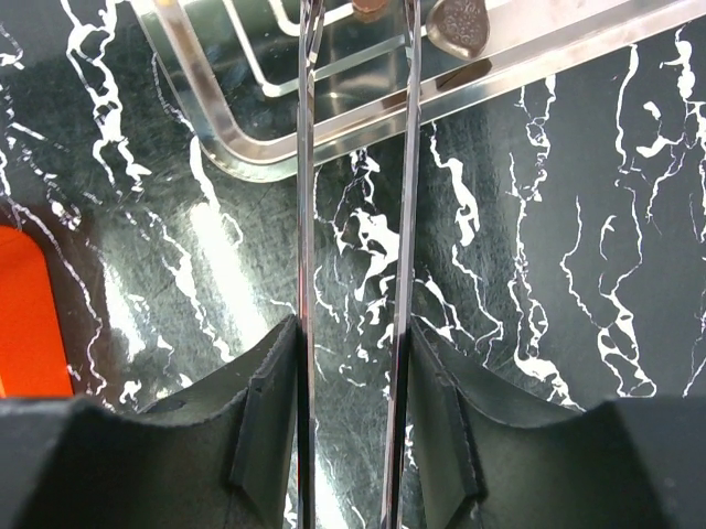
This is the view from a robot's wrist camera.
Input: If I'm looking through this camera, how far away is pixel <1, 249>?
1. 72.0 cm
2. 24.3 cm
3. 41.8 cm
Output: 2
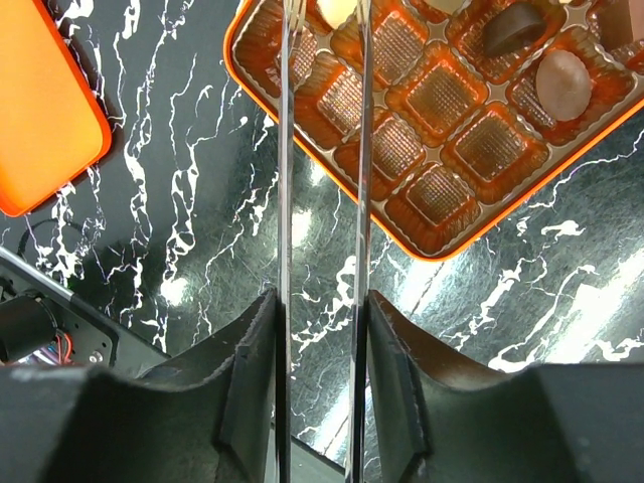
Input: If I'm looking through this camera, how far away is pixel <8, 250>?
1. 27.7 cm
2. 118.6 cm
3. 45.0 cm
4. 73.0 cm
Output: 3
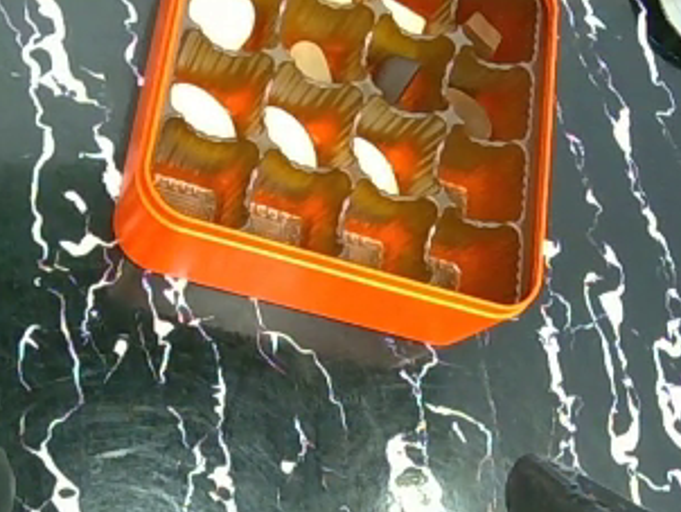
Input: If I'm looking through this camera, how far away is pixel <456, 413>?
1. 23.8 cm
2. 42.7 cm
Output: 2
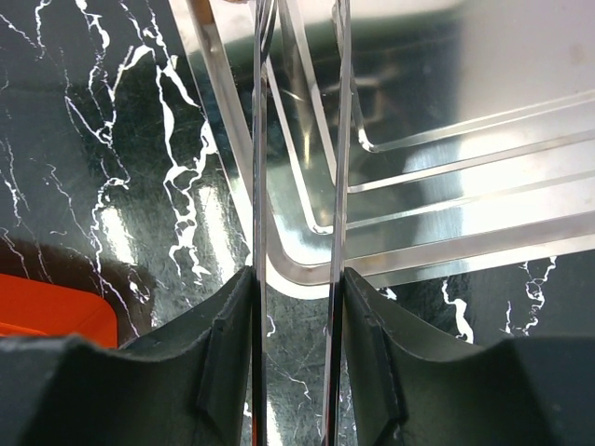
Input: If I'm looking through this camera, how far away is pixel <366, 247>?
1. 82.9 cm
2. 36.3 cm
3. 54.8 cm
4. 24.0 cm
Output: 4
